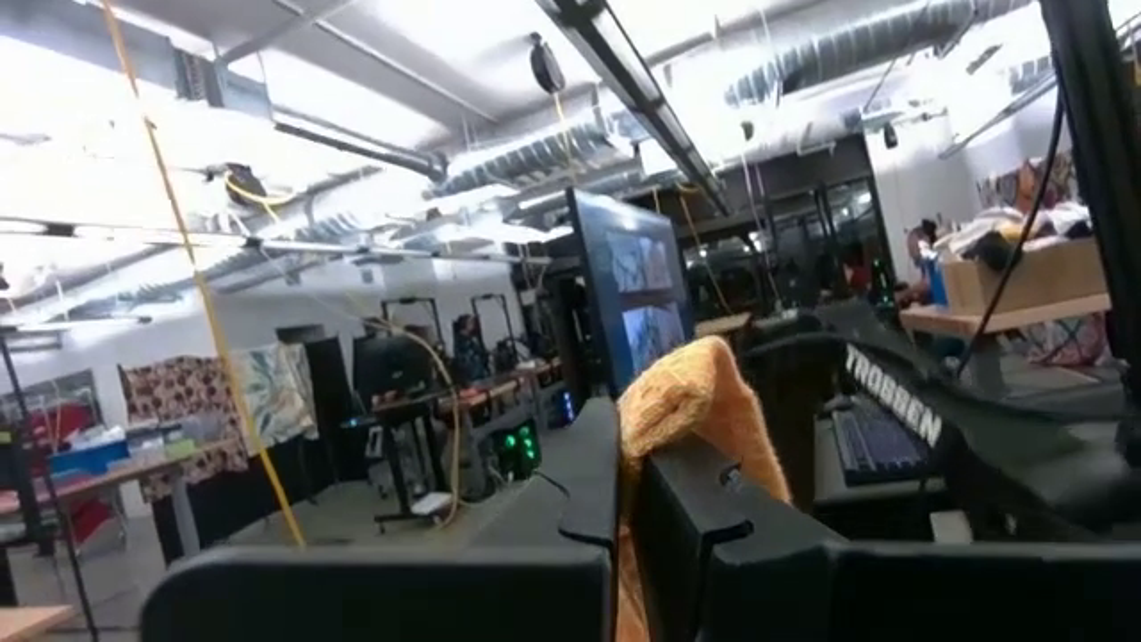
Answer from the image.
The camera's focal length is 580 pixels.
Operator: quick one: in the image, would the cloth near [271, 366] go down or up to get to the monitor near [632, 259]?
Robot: up
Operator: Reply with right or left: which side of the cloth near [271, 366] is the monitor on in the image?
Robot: right
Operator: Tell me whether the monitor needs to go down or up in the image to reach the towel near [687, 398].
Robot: down
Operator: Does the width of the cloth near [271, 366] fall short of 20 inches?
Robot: no
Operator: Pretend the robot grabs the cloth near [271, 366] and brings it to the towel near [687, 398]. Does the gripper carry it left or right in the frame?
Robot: right
